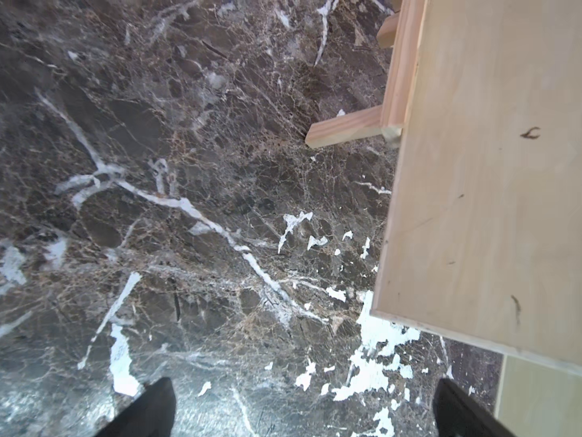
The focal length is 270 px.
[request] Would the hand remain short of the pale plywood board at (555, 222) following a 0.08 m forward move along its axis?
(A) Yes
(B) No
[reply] B
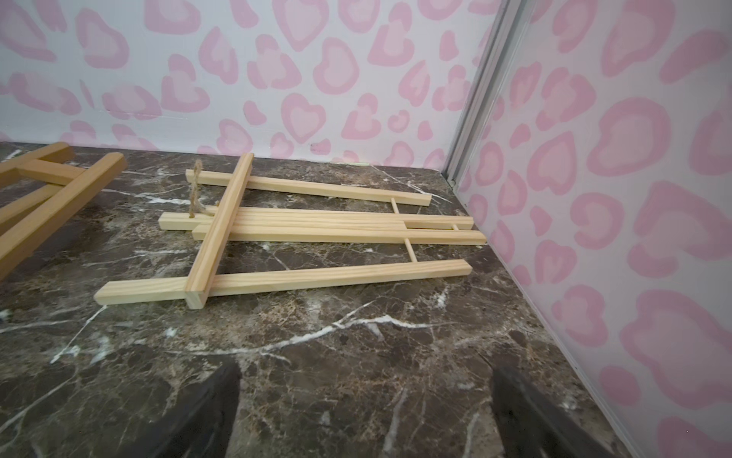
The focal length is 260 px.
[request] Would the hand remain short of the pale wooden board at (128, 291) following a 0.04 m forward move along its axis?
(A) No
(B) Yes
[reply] B
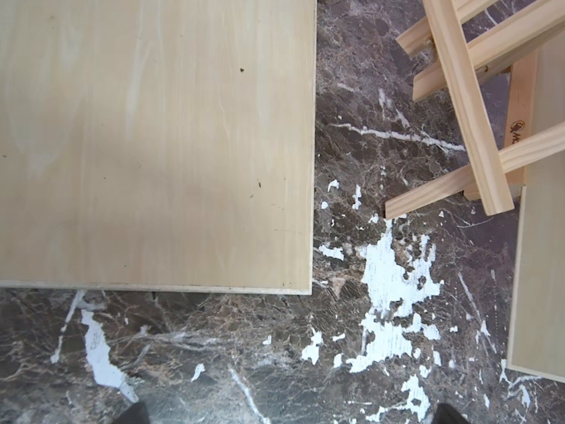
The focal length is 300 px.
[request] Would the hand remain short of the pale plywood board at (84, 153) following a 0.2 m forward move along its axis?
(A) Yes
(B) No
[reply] B
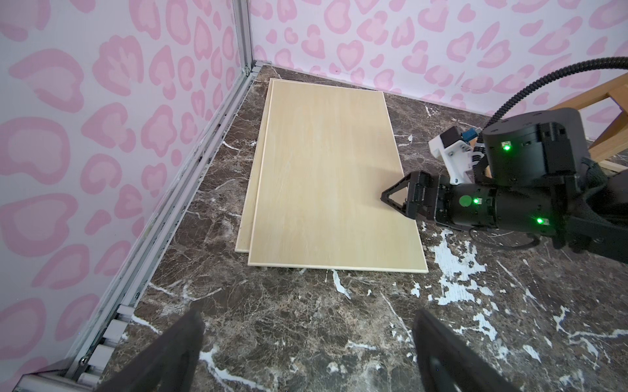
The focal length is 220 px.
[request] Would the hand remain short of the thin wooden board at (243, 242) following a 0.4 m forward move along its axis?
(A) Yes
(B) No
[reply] B
